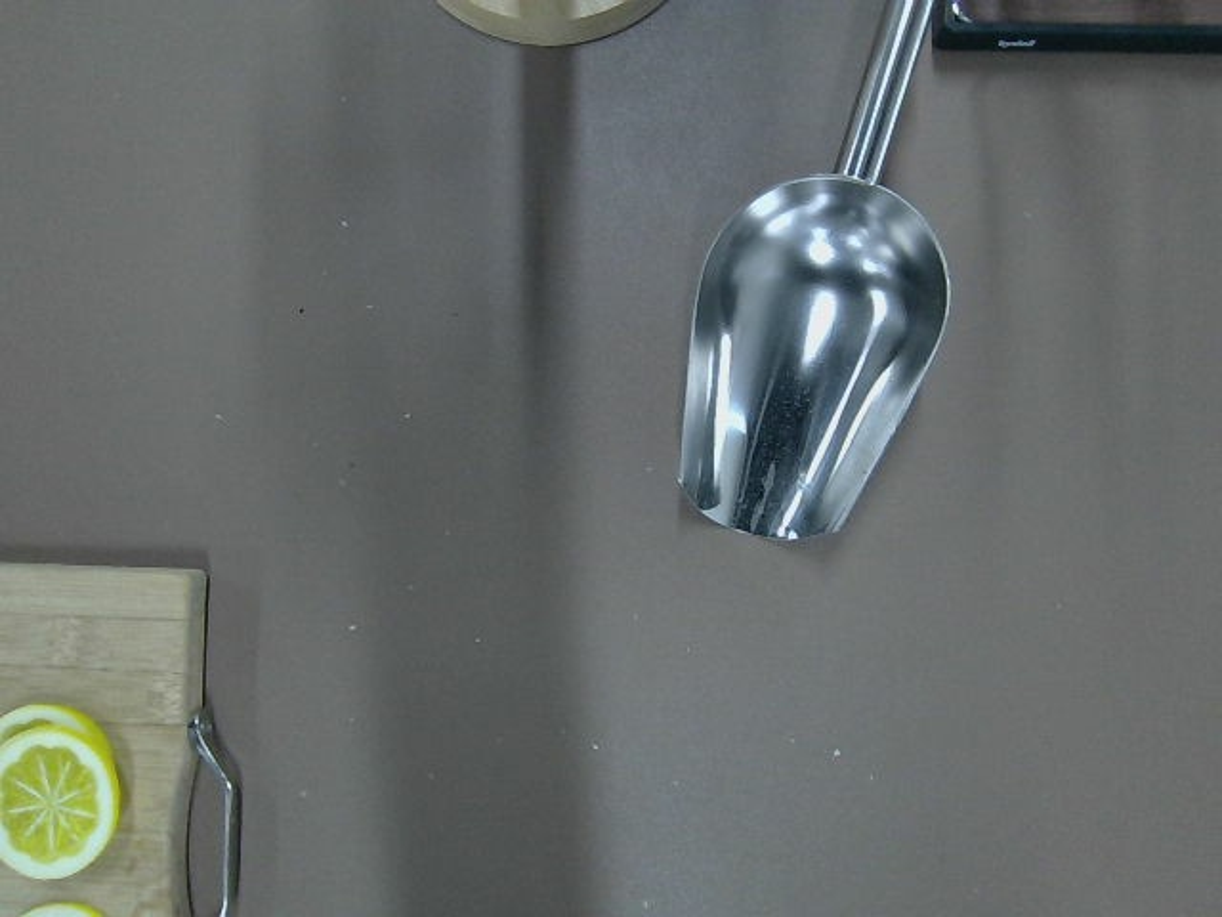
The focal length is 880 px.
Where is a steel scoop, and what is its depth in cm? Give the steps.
Pixel: (814, 383)
Opposite edges: (713, 244), (950, 287)
Size in pixels = √((950 - 713)² + (287 - 244)²) = 241 px
Actual size ≈ 9.3 cm
Depth = focal length × actual size / size in pixels = 880 × 9.3 / 241 = 34.0 cm
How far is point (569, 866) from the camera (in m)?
0.38
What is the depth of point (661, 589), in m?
0.39
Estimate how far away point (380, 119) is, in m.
0.40
